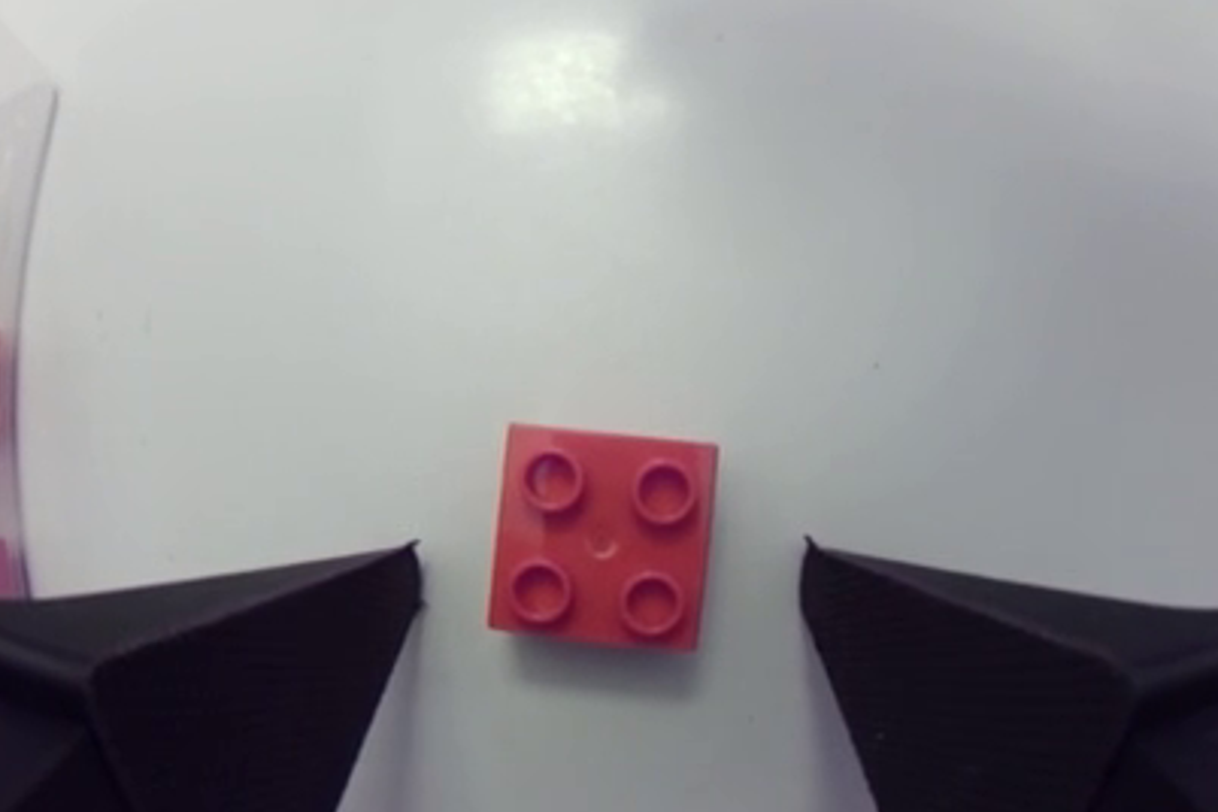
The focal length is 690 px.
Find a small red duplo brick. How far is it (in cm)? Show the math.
Pixel: (607, 513)
Edge pixels: (499, 528), (707, 549)
Size in pixels = √((707 − 499)² + (549 − 528)²) = 209 px
Actual size ≈ 3.1 cm
Distance from the camera = focal length × actual size / size in pixels = 690 × 3.1 / 209 = 10.2 cm
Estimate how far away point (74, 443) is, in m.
0.121
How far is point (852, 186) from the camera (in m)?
0.125
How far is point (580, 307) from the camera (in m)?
0.123
